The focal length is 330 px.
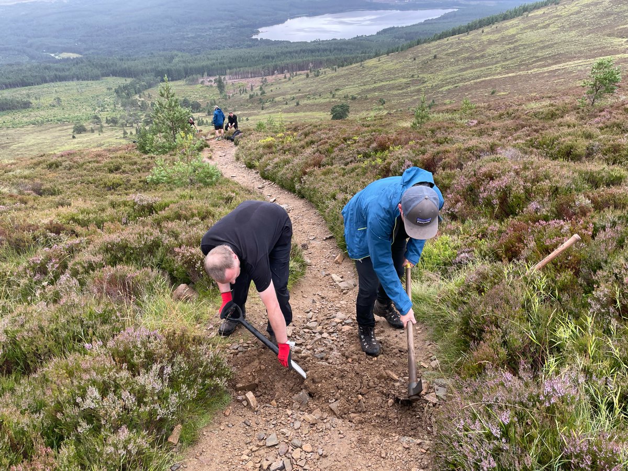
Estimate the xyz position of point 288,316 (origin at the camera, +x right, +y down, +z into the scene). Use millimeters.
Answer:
(-349, 1119, 4562)

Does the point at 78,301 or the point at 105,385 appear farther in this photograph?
the point at 78,301

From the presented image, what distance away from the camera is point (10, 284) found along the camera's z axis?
5441 millimetres

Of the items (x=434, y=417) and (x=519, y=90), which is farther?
(x=519, y=90)

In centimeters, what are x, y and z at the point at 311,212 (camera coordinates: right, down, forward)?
(-8, -68, 962)

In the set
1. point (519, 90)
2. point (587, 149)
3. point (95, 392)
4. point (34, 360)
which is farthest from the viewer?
point (519, 90)

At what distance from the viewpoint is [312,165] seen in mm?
12180

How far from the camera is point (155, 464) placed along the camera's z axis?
8.99 ft

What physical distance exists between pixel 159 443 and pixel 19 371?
73.8 inches

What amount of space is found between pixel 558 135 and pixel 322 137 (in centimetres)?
941

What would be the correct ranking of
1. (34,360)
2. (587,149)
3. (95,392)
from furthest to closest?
(587,149), (34,360), (95,392)

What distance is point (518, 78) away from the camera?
7850cm

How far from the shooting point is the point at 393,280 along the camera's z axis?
11.7ft

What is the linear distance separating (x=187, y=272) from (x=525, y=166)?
7.26m

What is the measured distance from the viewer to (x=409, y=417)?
3.44 m

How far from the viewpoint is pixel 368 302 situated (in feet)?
14.2

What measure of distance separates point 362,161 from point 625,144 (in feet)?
22.6

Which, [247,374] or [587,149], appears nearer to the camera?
[247,374]

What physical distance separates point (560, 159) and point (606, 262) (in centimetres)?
565

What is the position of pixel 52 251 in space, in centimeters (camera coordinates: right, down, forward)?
(-485, 30, 615)

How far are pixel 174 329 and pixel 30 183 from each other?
16135 millimetres

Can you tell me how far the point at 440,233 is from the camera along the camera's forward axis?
20.6 ft

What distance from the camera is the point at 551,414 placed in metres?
2.40
